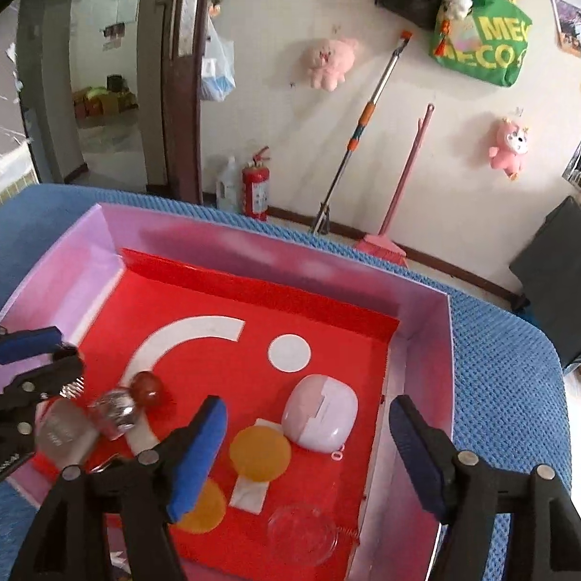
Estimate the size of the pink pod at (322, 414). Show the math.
Physical size ≈ 4.6 cm
Edge pixels: (287, 400), (352, 427)
Size in the image = √((352 - 287)² + (427 - 400)²) = 70 px
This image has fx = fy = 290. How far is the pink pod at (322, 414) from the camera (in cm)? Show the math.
Distance = focal length · physical size / size in the image = 290 · 4.6 / 70 = 19.1 cm
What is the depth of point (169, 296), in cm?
23.7
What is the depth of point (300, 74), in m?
0.824
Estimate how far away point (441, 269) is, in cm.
140.7
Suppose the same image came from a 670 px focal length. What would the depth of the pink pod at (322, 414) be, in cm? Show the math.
Distance = focal length · physical size / size in the image = 670 · 4.6 / 70 = 44.0 cm
